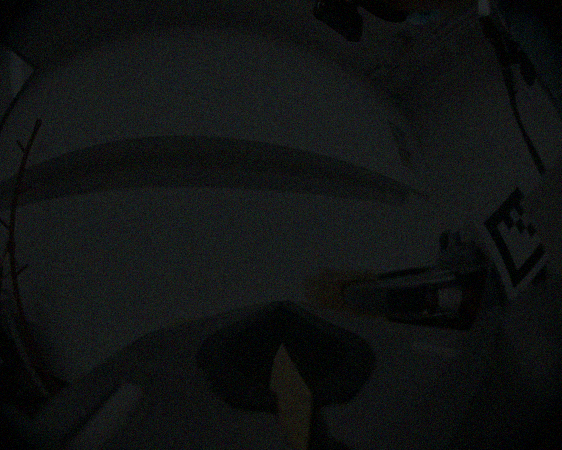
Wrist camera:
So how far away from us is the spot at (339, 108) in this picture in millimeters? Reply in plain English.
The z-distance from the camera to the spot at (339, 108) is 791mm.
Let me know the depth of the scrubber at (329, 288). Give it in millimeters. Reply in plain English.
The depth of the scrubber at (329, 288) is 159mm.
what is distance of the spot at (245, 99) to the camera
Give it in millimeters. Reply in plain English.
Along the camera's viewing axis, the spot at (245, 99) is 545mm out.
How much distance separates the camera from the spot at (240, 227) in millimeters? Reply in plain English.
Relative to the camera, the spot at (240, 227) sits at a depth of 634mm.
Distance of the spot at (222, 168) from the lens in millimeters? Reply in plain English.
The depth of the spot at (222, 168) is 629mm.
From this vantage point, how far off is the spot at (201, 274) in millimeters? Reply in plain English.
The camera is separated from the spot at (201, 274) by 549mm.
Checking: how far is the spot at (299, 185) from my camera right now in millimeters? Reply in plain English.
The camera is separated from the spot at (299, 185) by 774mm.
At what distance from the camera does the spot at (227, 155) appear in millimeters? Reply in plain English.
The depth of the spot at (227, 155) is 623mm.
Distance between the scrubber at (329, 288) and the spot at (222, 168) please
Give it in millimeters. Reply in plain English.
A straight line from the scrubber at (329, 288) to the spot at (222, 168) would be 665mm long.
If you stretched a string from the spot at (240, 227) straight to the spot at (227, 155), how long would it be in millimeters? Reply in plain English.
The spot at (240, 227) and the spot at (227, 155) sit about 344mm from each other.
